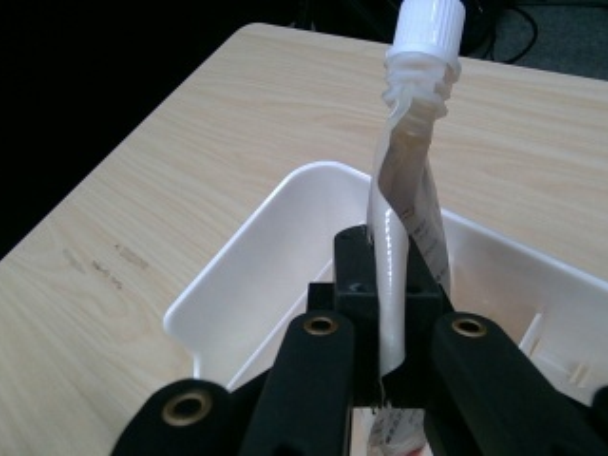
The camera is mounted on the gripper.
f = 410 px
Between point x=314, y=154 and point x=595, y=52, the lens is nearest to point x=314, y=154.
The camera's distance to point x=323, y=116 comes out to 386 millimetres.
Looking at point x=542, y=154 and point x=92, y=329, the one further back is point x=92, y=329.
Between point x=92, y=329 and point x=341, y=360, the distance is 335 millimetres.
Between point x=341, y=360 and point x=593, y=67, the greater distance from the camera belongs to point x=593, y=67.
The segment joining point x=314, y=154 and point x=595, y=52 has a length of 1185 millimetres.
